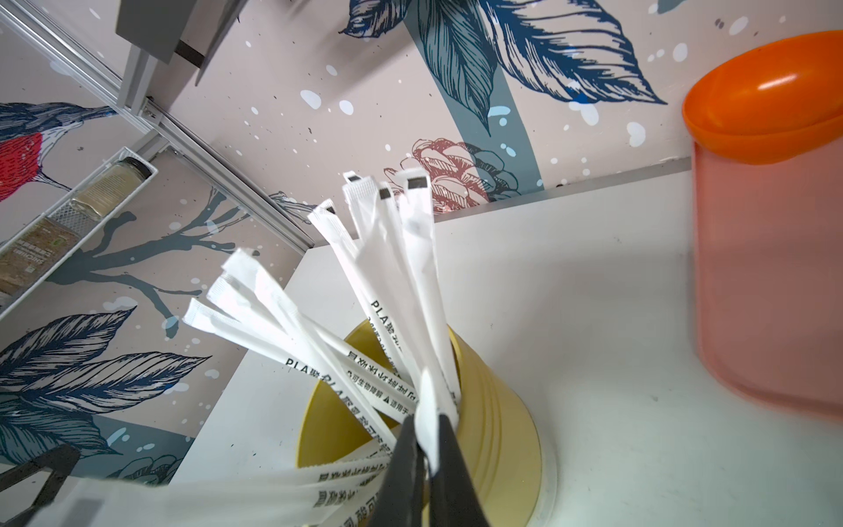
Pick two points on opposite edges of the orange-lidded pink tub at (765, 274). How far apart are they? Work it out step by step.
Physical size ≈ 27.8 cm
Edges: (762, 46), (762, 401)
Size in pixels = 401 − 46 = 355 px
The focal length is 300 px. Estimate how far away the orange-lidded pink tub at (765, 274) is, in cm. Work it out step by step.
Depth = focal length × physical size ÷ size in pixels = 300 × 27.8 ÷ 355 = 23.5 cm
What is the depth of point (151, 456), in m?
0.565
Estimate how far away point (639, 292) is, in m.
0.262
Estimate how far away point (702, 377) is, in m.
0.209
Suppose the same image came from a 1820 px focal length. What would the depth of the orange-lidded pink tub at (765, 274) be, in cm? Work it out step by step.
Depth = focal length × physical size ÷ size in pixels = 1820 × 27.8 ÷ 355 = 142.5 cm
